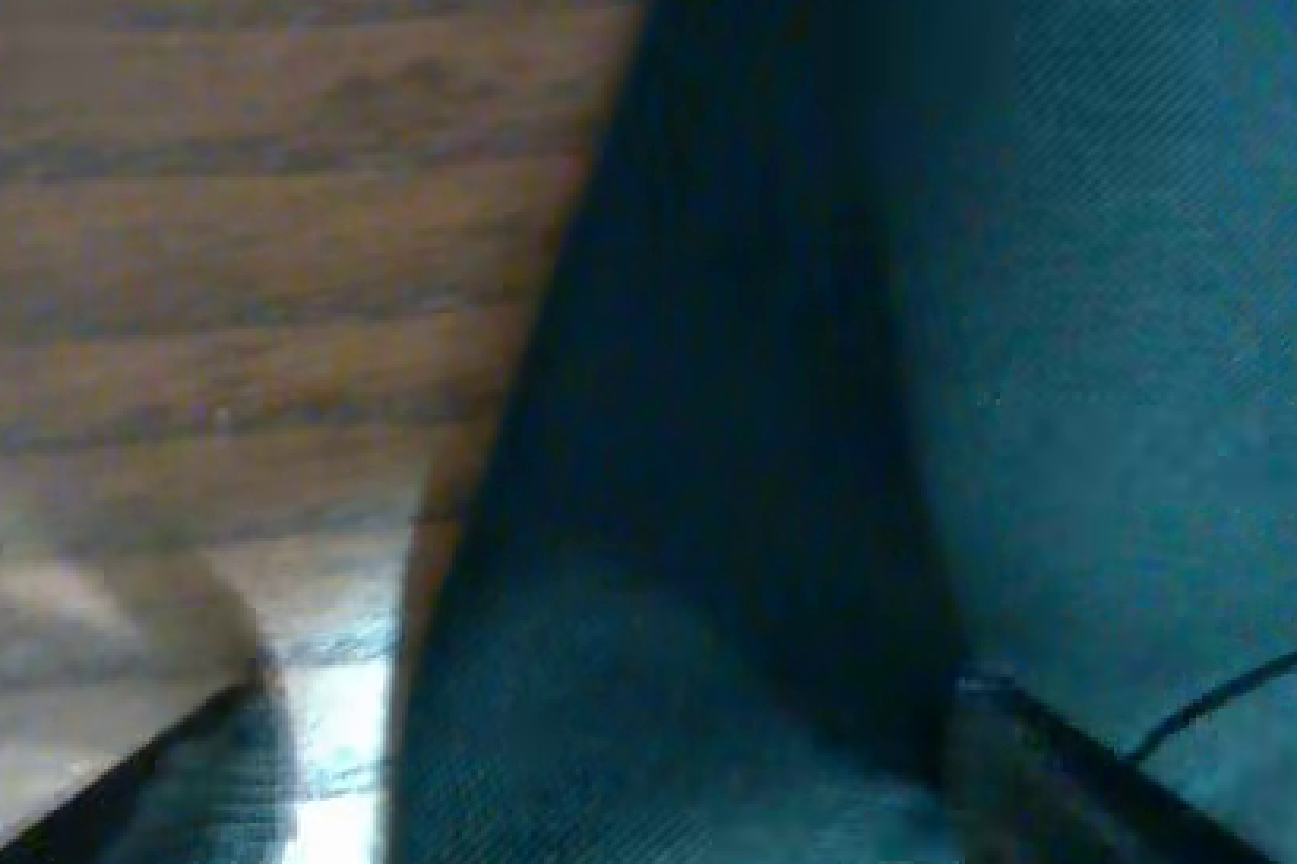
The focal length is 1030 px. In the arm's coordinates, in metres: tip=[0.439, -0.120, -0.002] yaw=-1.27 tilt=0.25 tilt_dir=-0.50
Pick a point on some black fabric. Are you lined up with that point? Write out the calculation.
Black fabric: pixel (1070, 365)
Spot straight below the gripper: (593, 683)
Offset right in the image ≈ 0.048 m
Offset up in the image ≈ 0.031 m
Image right, in the arm's axes = (cos(yaw), sin(yaw)) = (cos(-1.27), sin(-1.27)) = (0.296, -0.955)
Image up, in the arm's axes = (-sin(yaw), cos(yaw)) = (0.955, 0.296)
Move = offset right · image right + offset up · image up = 0.048 · (0.296, -0.955) + 0.031 · (0.955, 0.296) = (0.044, -0.037) m
Target = tip + move = (0.439, -0.120) + (0.044, -0.037) = (0.483, -0.157) m
Distance to move = √(0.044² + (-0.037)²) = 0.057 m
Lined up (within 0.02 m)? 0.057 ≥ 0.02, so no
